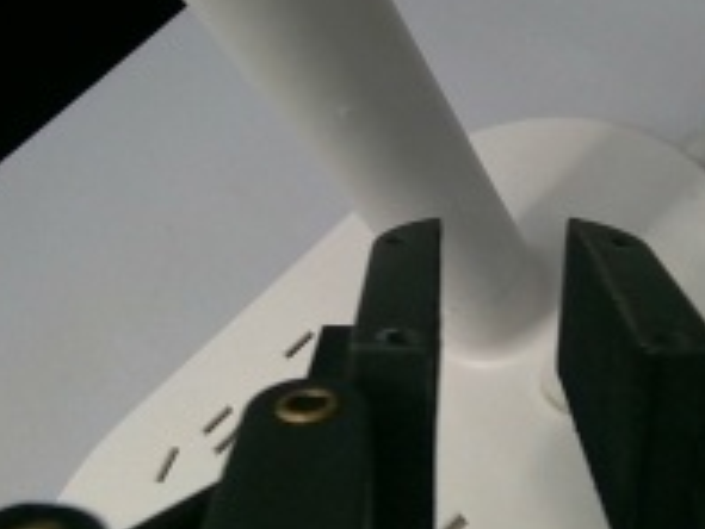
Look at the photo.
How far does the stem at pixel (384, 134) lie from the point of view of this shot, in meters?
Approx. 0.110 m.
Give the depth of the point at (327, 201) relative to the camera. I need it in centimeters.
Approx. 24.4 cm.
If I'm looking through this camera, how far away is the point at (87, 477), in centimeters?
Approx. 18.8 cm.
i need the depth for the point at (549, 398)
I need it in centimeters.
Approx. 14.1 cm.
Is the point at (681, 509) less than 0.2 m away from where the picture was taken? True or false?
True.
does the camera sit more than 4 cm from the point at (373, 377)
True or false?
True.
